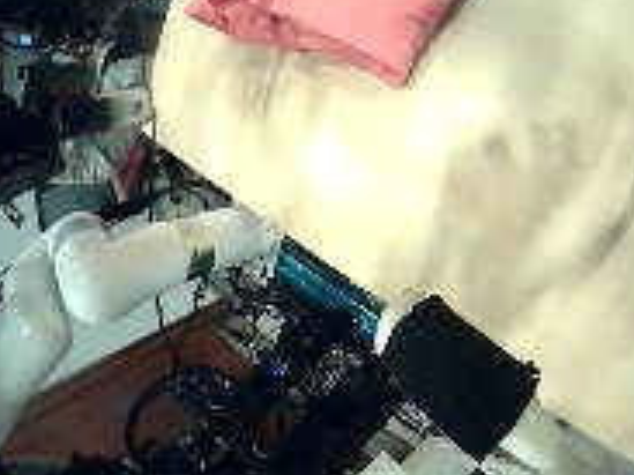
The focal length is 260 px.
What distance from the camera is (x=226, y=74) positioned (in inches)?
14.35

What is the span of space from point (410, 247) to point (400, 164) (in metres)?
0.091

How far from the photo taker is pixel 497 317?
0.234 metres

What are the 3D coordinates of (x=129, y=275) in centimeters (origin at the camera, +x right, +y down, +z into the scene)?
(-24.3, 4.6, 29.7)

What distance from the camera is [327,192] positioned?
31.8 cm

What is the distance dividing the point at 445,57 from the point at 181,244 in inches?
15.35

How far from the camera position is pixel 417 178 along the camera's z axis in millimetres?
251

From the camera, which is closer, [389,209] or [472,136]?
[472,136]

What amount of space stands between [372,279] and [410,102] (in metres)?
0.205

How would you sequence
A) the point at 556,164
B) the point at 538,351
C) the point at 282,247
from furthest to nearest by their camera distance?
1. the point at 282,247
2. the point at 538,351
3. the point at 556,164

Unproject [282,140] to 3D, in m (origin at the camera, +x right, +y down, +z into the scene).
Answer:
(-0.047, -0.129, 0.337)

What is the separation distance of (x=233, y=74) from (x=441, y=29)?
29.8 centimetres

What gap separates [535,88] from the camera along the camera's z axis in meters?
0.162

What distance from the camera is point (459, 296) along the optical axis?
0.255 metres

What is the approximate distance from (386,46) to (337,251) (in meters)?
0.237

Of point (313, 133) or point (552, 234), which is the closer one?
point (552, 234)

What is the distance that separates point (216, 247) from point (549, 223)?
1.371 ft

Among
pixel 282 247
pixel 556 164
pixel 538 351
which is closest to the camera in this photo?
pixel 556 164

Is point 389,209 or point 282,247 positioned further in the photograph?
point 282,247

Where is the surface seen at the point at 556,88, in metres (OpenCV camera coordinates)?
(0.202, -0.134, 0.150)

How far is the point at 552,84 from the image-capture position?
151 millimetres

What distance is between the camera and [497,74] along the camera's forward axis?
0.585ft

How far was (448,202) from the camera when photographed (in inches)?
9.39
